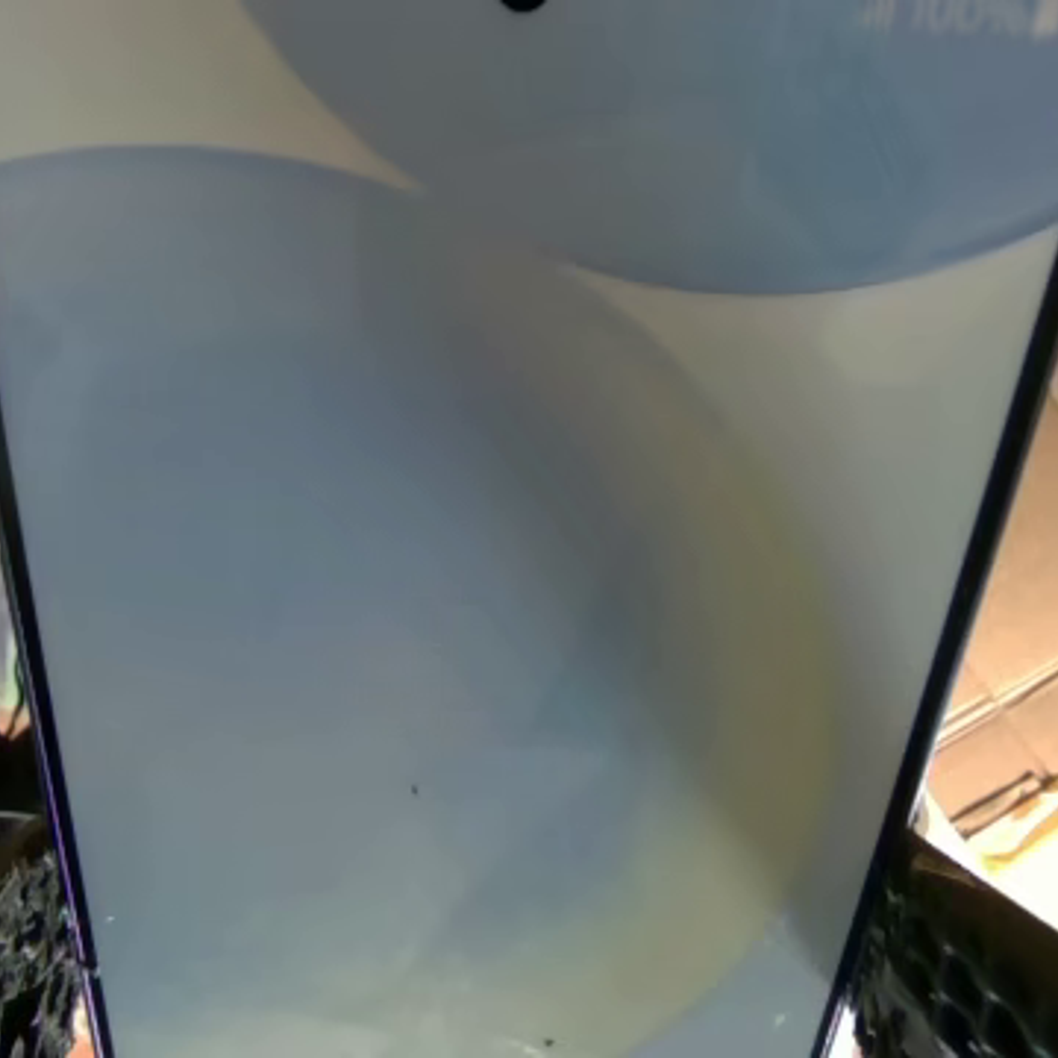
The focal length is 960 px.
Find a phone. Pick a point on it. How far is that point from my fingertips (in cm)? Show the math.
Where the fingertips would meet: pixel (475, 868), depth ~ 9.5 cm
Phone: pixel (512, 310), depth ~ 6.6 cm
Forward = object depth - fingertip depth = 6.6 - 9.5 = -2.9 cm
Right of the fingertips ~ 0.3 cm
Down from the fingertips ~ -4.9 cm
Distance = sqrt(forward**2 + right**2 + down**2) = sqrt((-2.9)**2 + 0.3**2 + (-4.9)**2) = 5.7 cm
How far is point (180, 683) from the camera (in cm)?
7.9
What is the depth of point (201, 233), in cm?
6.4
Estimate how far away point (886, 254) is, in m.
0.063
